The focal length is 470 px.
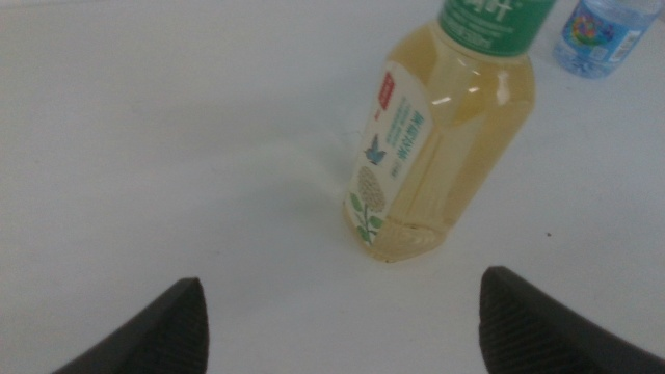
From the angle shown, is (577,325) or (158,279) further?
(158,279)

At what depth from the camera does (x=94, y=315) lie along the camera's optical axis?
0.253 meters

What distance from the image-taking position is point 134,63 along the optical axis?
0.390m

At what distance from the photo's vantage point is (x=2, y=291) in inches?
10.01

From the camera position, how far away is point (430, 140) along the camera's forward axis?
215 millimetres

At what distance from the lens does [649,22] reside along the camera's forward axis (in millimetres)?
416

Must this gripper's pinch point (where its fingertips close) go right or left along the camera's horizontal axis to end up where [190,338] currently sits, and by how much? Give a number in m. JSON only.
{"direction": "left", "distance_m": 0.035}

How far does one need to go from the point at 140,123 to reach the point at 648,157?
41.6 cm

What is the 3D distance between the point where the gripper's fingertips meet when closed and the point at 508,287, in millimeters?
38

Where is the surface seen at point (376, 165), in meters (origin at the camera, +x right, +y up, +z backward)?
(0.021, 0.013, -0.256)

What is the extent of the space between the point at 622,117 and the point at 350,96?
25.4 cm

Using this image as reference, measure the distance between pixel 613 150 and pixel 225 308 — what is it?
344 mm

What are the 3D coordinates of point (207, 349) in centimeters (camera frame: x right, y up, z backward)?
(-3.2, -3.9, -11.4)

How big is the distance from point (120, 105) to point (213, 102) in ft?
0.224

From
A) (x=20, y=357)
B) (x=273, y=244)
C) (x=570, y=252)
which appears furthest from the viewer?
(x=570, y=252)

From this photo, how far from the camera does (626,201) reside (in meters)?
0.365

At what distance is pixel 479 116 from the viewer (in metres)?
0.208

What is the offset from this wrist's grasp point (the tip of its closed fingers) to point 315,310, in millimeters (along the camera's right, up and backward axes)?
(-17, -41, -153)

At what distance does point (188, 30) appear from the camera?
431mm

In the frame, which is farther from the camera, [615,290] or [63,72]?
[63,72]

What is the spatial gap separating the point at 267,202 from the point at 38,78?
0.212 meters

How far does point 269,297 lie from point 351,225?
71 millimetres

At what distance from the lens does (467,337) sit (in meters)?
0.274

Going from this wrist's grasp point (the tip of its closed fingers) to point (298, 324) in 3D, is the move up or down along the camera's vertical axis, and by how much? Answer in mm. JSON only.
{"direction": "down", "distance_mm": 48}

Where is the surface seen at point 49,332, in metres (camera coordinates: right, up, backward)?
(-0.150, -0.075, -0.244)

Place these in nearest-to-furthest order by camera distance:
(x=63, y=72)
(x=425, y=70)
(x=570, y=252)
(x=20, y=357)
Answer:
1. (x=425, y=70)
2. (x=20, y=357)
3. (x=570, y=252)
4. (x=63, y=72)

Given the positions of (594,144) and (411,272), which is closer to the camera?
(411,272)
